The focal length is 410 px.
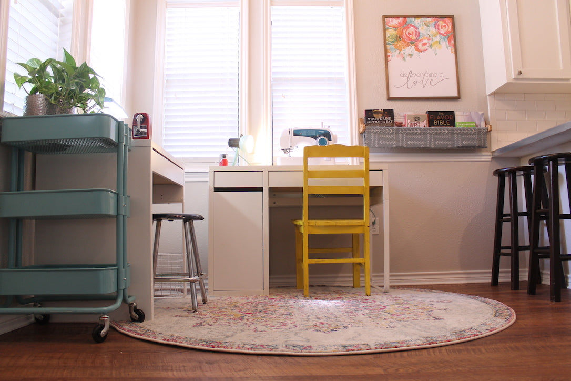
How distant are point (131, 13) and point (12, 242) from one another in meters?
2.27

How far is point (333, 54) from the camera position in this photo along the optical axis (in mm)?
3455

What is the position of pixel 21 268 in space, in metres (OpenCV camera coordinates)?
(-1.06, 0.31, 1.64)

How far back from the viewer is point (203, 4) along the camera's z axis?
3441mm

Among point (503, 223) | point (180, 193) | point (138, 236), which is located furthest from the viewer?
point (503, 223)

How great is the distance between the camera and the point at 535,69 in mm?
3113

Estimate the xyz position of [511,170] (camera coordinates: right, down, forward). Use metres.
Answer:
(1.57, -0.14, 2.84)

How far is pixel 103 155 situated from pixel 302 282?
5.34ft

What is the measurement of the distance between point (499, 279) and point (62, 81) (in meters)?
3.29

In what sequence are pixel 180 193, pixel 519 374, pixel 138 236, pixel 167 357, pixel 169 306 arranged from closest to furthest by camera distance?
pixel 519 374 < pixel 167 357 < pixel 138 236 < pixel 169 306 < pixel 180 193

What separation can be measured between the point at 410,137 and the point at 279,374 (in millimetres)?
2456

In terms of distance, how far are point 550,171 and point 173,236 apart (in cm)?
255

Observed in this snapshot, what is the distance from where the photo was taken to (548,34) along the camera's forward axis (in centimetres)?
317

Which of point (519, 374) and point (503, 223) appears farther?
point (503, 223)

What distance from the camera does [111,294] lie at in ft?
6.12

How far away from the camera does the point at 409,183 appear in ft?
10.8

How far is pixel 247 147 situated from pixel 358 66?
1187 mm

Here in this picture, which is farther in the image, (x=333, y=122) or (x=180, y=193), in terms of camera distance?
(x=333, y=122)

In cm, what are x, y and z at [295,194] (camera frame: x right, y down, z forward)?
(8, 3, 314)

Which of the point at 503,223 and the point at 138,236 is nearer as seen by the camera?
the point at 138,236

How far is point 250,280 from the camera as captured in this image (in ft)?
8.64

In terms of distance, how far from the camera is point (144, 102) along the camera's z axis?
10.9 feet

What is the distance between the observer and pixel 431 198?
10.8 feet
